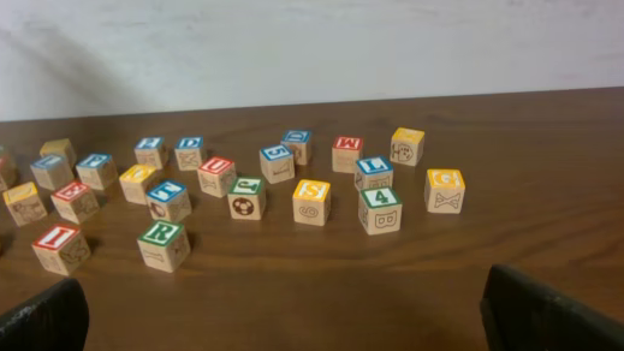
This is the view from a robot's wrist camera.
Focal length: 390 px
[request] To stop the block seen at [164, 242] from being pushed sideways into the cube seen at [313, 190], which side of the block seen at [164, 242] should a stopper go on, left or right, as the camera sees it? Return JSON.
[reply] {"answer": "right"}
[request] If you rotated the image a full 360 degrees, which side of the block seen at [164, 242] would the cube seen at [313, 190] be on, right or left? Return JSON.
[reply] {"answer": "right"}
